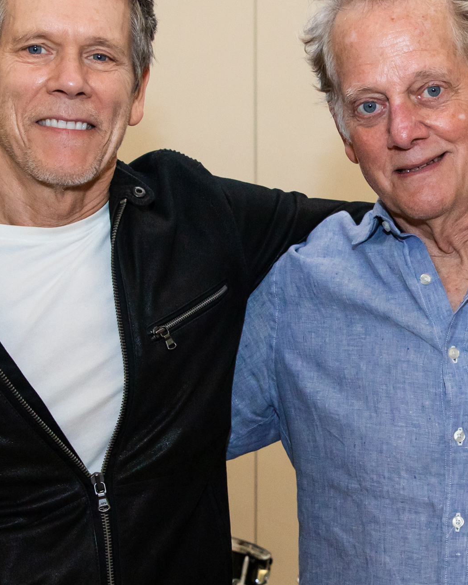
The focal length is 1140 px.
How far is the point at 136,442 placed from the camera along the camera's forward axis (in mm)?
1346

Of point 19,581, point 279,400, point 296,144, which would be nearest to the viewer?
point 19,581

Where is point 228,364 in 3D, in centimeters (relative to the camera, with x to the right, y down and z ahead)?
(-1, 9, 149)

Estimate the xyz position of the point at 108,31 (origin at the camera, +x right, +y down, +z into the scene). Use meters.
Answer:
(-0.15, -0.32, 1.44)

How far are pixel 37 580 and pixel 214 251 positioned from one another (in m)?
0.48

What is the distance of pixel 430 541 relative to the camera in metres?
1.29

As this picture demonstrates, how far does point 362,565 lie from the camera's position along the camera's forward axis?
1.33m

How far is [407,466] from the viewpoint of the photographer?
1310 mm

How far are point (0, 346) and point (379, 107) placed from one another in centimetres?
55

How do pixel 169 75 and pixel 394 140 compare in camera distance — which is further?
pixel 169 75

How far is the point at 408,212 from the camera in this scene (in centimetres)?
140

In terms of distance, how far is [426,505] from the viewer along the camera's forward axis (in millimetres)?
1296

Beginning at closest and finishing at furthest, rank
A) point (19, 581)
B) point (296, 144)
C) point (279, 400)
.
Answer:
point (19, 581), point (279, 400), point (296, 144)

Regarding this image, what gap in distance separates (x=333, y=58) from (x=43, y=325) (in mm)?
502

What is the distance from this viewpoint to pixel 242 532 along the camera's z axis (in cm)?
382

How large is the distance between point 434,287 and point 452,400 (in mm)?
151

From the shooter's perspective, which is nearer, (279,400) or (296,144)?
(279,400)

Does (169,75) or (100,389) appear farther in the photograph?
(169,75)

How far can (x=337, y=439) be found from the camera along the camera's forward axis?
4.48 feet

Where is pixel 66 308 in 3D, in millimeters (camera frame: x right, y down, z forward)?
(-205, 21, 1404)

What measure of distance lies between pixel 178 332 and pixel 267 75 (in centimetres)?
260

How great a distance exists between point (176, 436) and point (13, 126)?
1.39 ft

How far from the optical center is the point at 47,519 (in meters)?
1.32
